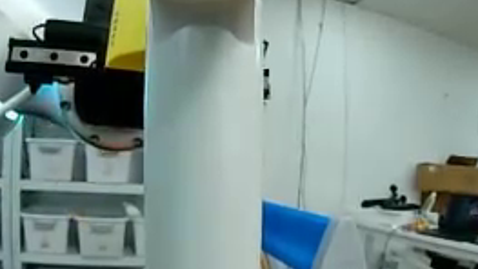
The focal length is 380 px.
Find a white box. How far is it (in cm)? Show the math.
Location: (109, 168)
Edges: (86, 163), (130, 167)
Size in pixels = √((130 − 86)² + (167 − 163)²) = 44 px
True size ≈ 24.9 cm
Depth = focal length × true size / size in pixels = 380 × 24.9 / 44 = 215.0 cm
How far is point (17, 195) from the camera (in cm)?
198.3
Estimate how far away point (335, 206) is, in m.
3.02
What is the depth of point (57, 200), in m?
2.32
